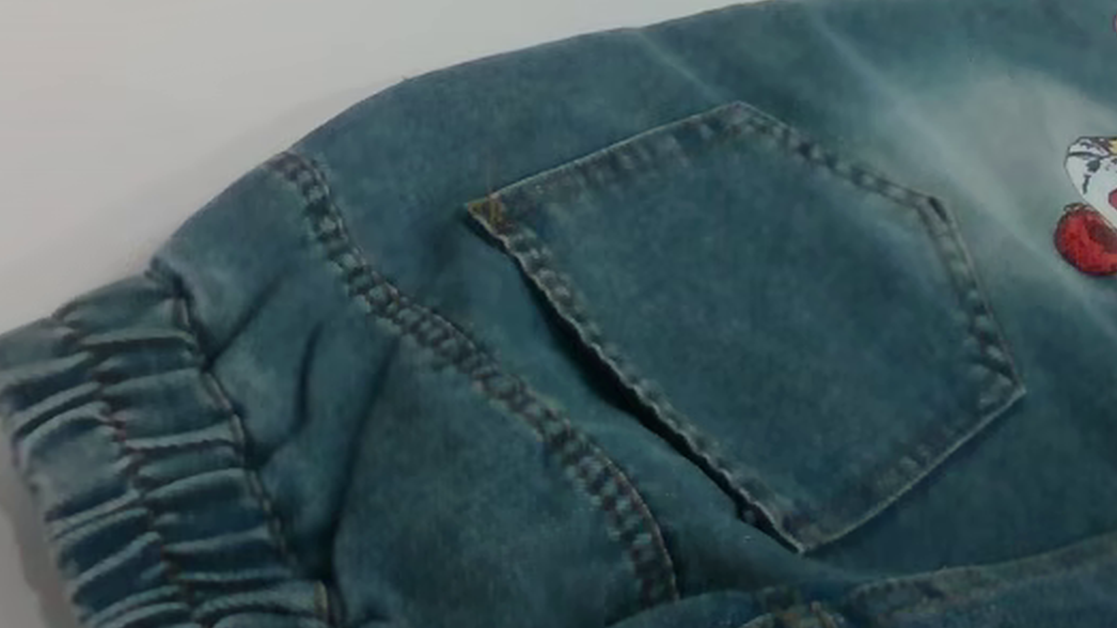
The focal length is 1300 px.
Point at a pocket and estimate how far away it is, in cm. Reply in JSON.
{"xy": [784, 306], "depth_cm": 38.3}
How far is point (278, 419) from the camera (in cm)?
30.0
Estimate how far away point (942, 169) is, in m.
0.447
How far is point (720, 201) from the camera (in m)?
0.402
